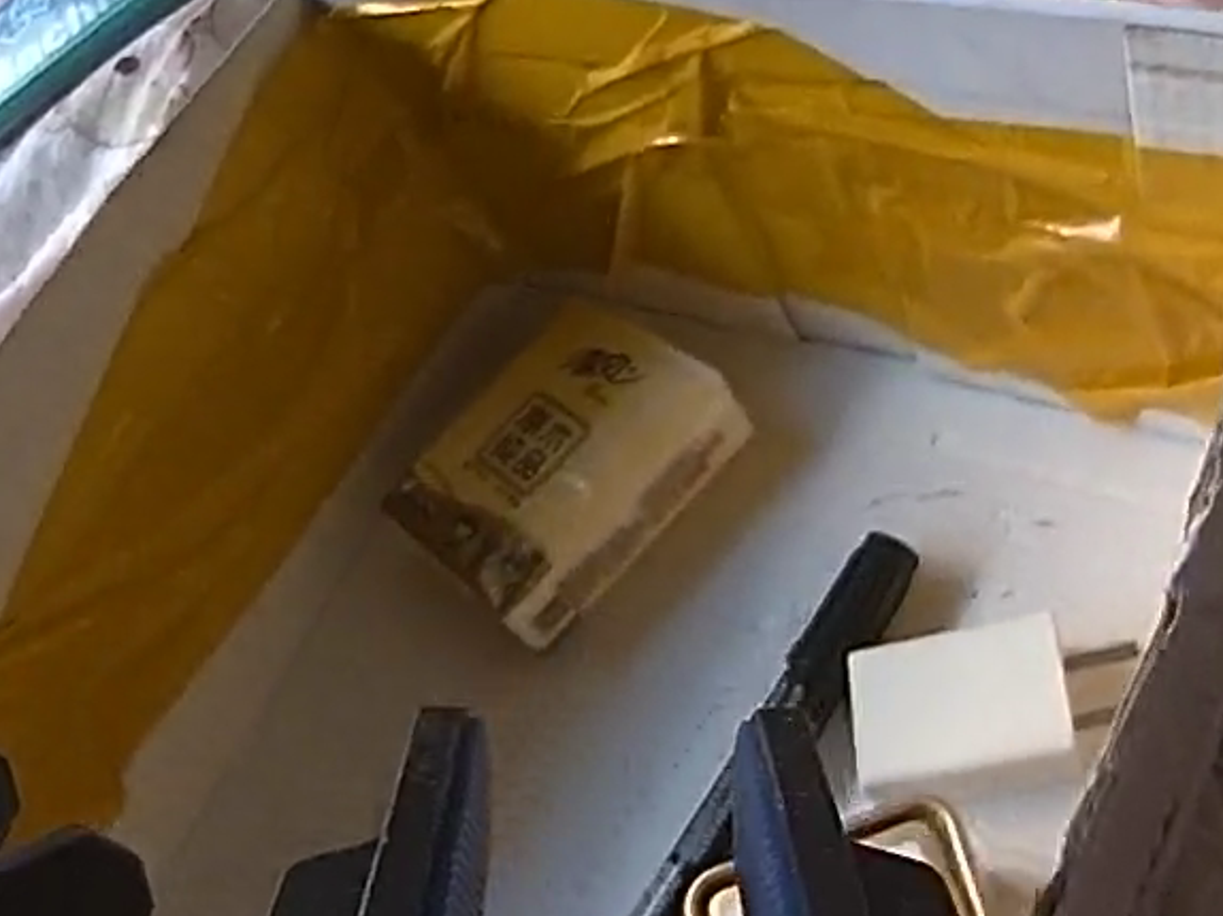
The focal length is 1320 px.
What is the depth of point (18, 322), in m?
0.260
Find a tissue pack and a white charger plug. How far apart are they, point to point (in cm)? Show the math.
Tissue pack: at (569, 469), depth: about 30.1 cm
White charger plug: at (964, 704), depth: about 23.9 cm
Difference across the image: about 8.7 cm
Depth difference = 30.1 - 23.9 = 6.2 cm
Straight-line distance = sqrt(difference across the image^2 + depth difference^2) = sqrt(8.7^2 + 6.2^2) = 10.7 cm
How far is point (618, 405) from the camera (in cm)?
30.5
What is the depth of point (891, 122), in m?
0.233
